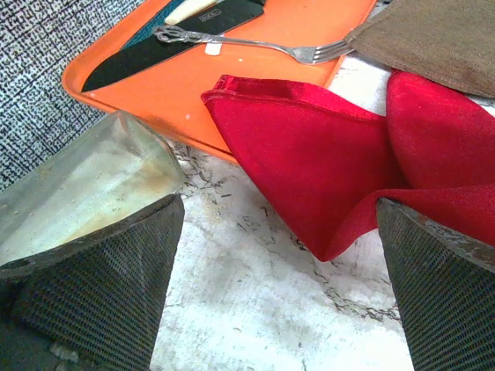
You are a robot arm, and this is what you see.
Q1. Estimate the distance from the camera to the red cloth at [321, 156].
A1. Roughly 24.6 centimetres.

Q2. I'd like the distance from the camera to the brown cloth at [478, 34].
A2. That's 26.7 centimetres.

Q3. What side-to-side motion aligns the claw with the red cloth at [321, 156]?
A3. Estimate: 3.5 centimetres to the right.

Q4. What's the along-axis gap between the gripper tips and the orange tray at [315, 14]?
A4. About 27.3 centimetres.

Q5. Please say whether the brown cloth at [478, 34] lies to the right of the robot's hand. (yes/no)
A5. yes

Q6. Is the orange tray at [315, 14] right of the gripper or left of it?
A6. It's right for the orange tray at [315, 14].

